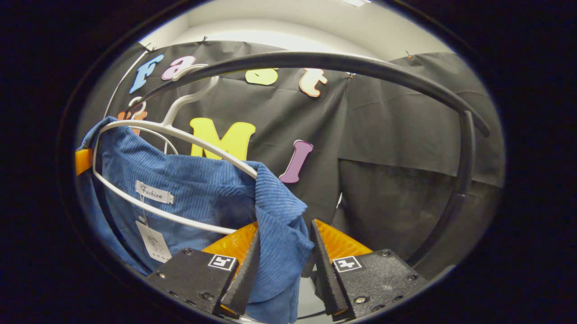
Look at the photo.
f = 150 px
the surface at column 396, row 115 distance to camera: 0.495 m
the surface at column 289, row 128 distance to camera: 0.736 m
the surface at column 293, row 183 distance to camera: 0.810 m
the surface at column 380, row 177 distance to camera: 0.601 m
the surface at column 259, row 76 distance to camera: 0.619 m
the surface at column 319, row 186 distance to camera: 0.859 m
